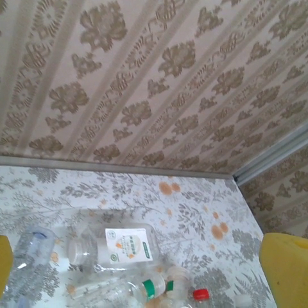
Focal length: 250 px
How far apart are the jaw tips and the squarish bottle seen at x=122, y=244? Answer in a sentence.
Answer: The gap between the jaw tips and the squarish bottle seen at x=122, y=244 is about 36.4 cm.
